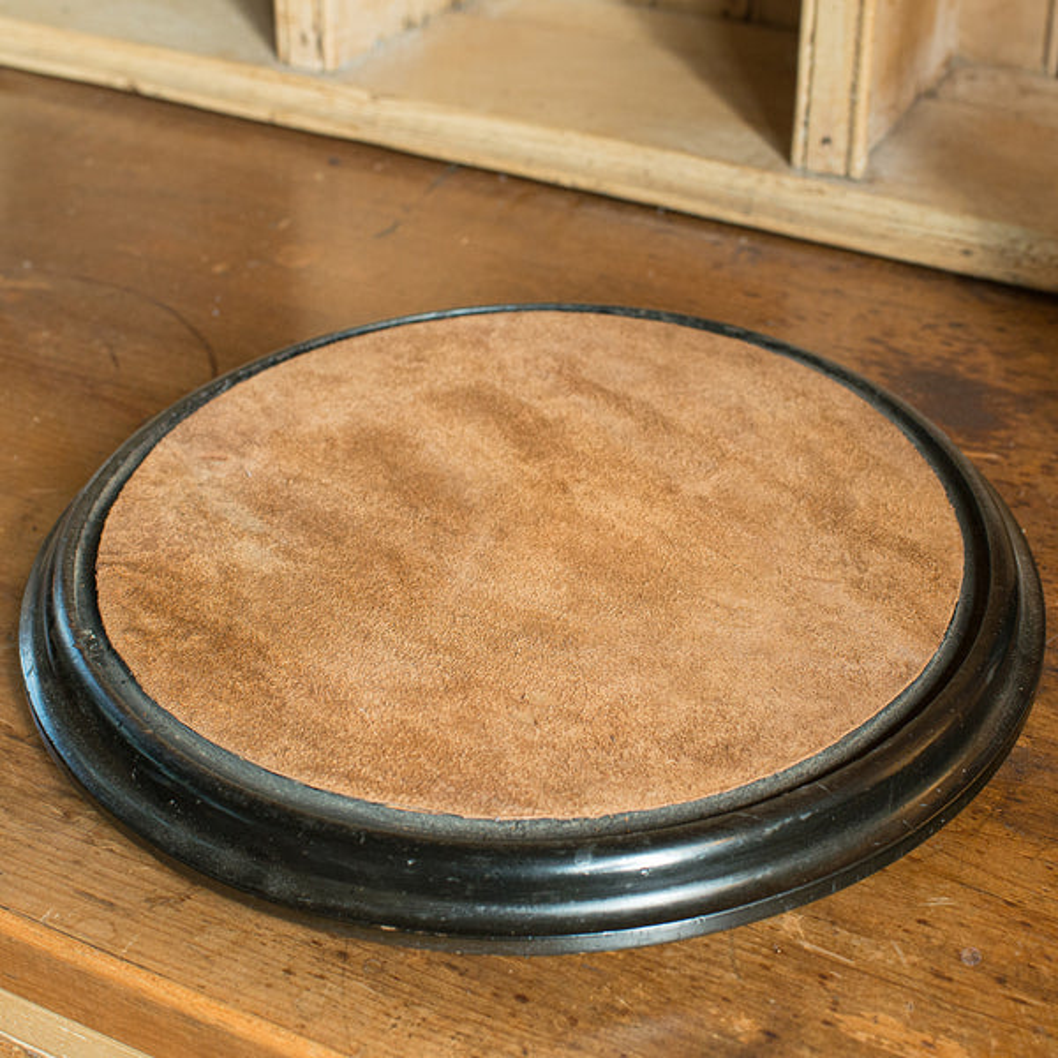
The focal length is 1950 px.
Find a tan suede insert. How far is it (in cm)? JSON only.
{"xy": [528, 566], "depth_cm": 64.7}
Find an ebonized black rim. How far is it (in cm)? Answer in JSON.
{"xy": [542, 854], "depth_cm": 54.6}
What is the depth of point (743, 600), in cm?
63.2
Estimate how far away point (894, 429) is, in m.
0.720
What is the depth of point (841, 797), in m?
0.565
